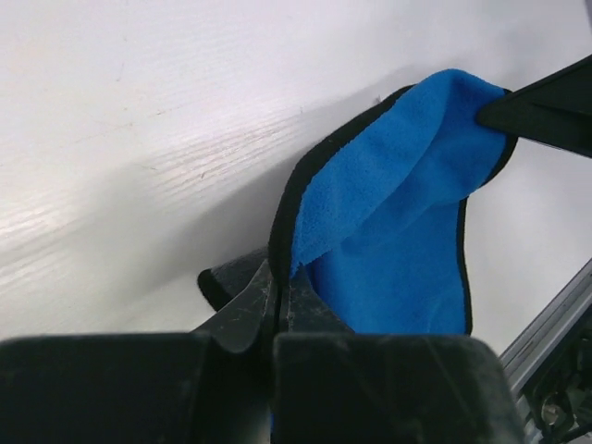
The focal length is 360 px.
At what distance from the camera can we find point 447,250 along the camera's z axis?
30.4 cm

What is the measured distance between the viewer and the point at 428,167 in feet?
0.88

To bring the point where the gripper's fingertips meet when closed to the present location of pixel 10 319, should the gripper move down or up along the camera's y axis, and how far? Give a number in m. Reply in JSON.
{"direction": "down", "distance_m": 0.029}

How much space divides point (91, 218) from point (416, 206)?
21.3 centimetres

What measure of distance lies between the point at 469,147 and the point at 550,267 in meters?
0.21

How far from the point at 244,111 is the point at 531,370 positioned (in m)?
0.37

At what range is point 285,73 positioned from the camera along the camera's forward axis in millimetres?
246

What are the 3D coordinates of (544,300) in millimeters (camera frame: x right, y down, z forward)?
(264, 78, 384)

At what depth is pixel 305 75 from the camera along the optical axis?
0.830 feet

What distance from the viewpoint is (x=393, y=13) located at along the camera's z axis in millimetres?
291

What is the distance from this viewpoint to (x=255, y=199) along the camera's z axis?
0.23 m

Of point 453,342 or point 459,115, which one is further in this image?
point 459,115

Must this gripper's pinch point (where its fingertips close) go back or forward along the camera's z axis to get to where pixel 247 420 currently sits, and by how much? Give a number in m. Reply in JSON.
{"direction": "back", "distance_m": 0.086}

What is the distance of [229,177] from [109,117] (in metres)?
0.07

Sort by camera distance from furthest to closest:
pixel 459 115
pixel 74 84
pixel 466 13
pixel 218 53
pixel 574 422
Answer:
pixel 574 422 → pixel 466 13 → pixel 459 115 → pixel 218 53 → pixel 74 84

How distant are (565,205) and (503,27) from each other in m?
0.21

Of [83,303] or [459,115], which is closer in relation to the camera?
[83,303]

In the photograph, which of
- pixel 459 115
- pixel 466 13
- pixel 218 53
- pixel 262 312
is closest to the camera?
pixel 262 312

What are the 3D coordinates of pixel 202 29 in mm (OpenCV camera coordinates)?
(-59, -121, 220)

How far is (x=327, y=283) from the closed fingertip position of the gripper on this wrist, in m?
0.08

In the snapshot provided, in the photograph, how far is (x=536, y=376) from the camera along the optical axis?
367 millimetres

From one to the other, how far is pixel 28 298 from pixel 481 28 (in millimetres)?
415

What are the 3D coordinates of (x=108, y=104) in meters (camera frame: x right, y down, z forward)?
(-0.104, -0.067, 0.196)

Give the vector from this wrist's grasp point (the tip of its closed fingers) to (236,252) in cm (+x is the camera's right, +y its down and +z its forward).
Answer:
(-3.3, -0.1, 7.9)

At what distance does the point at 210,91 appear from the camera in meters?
0.22

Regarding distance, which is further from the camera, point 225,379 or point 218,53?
point 218,53

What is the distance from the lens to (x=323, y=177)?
167 millimetres
